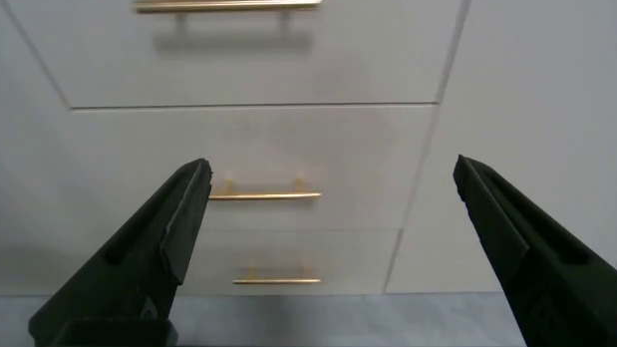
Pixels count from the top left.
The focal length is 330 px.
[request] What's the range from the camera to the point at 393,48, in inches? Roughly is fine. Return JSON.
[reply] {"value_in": 14}
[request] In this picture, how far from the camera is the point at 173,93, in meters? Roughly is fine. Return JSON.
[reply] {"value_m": 0.36}
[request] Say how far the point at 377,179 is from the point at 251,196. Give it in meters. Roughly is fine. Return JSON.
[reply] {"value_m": 0.19}
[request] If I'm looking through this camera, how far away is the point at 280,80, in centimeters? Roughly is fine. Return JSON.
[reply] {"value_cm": 36}
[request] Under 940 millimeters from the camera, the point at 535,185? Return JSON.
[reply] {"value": true}
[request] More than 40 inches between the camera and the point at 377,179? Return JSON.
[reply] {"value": false}
